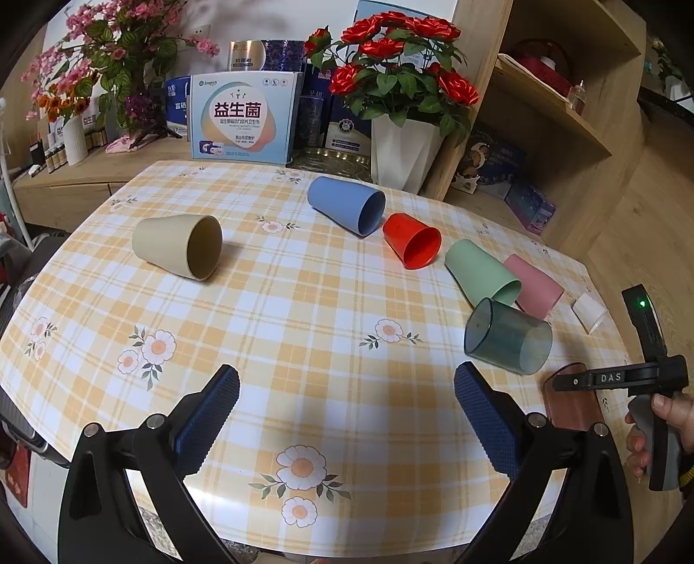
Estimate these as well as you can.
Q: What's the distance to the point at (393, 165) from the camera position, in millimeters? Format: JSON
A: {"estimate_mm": 518}
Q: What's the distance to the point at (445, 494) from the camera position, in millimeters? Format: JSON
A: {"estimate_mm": 167}
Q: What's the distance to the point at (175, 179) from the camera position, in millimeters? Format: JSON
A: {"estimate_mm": 421}
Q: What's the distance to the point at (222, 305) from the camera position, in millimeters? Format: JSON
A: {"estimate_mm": 260}
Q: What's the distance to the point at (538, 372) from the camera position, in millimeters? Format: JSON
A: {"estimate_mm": 277}
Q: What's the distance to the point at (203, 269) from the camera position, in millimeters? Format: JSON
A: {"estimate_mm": 272}
